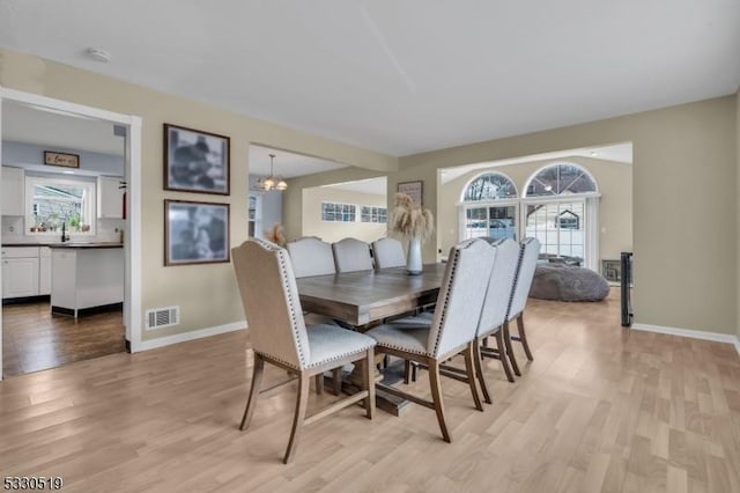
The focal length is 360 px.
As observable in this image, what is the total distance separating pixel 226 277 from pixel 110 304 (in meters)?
2.05

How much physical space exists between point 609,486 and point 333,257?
87.8 inches

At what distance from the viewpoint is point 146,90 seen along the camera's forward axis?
10.5 feet

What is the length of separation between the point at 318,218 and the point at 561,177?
19.6ft

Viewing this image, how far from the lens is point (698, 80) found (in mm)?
3096

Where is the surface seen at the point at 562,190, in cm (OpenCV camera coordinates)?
(456, -133, 855)

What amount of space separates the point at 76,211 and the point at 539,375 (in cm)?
740

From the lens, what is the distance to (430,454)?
1.67m

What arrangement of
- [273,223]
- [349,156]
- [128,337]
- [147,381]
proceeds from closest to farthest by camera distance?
[147,381] → [128,337] → [349,156] → [273,223]

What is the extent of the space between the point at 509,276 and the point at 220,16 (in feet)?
7.97

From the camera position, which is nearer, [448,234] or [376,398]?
[376,398]

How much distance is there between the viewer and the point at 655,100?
3533mm

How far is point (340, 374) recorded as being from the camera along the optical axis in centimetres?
235

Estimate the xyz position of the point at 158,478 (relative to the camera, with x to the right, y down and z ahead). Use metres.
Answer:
(-0.87, 0.96, 1.49)

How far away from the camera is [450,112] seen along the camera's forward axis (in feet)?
12.9

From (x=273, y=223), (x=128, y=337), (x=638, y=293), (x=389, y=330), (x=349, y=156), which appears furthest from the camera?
(x=273, y=223)

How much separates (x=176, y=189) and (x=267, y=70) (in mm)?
1405

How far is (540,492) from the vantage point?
1424mm

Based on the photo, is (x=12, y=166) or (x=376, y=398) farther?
(x=12, y=166)

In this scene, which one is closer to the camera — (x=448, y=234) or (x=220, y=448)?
(x=220, y=448)

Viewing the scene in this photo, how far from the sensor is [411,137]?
16.1 ft

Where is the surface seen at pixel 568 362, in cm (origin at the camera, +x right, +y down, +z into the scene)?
(156, 91, 284)

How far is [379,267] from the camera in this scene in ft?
11.2
